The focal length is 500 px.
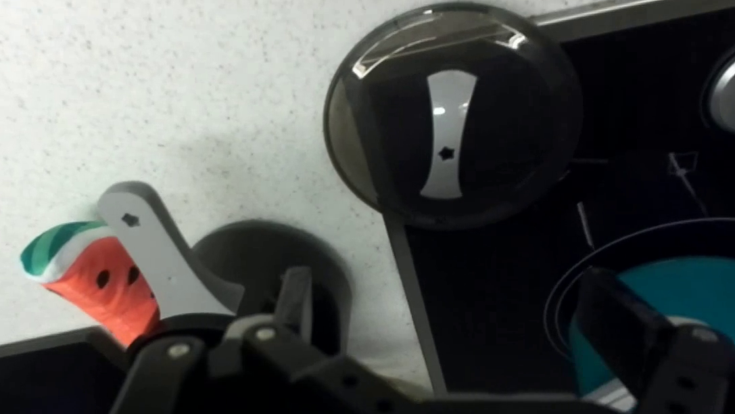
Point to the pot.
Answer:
(270,253)

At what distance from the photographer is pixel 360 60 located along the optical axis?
215 millimetres

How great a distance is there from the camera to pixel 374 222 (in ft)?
0.922

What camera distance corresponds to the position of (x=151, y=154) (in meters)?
0.265

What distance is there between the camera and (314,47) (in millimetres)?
219

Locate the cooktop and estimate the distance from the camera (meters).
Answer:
[487, 300], 0.307 meters

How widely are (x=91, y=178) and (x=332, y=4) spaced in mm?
175

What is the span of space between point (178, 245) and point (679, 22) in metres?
0.212

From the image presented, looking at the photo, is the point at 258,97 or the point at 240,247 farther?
the point at 240,247

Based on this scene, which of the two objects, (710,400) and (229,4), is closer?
(710,400)

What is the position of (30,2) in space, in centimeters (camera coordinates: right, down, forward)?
(-15.0, -9.1, 21.8)

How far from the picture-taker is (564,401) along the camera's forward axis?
0.313 feet

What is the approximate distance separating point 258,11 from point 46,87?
0.122m

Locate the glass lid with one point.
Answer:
[507,159]

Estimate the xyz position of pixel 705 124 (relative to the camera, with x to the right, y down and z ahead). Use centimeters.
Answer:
(14.1, -3.5, 21.5)

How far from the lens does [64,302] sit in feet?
1.178

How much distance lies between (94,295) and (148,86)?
115 mm

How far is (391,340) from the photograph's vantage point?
1.145 feet

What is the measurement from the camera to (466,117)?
0.733ft

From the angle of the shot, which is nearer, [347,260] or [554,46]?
[554,46]
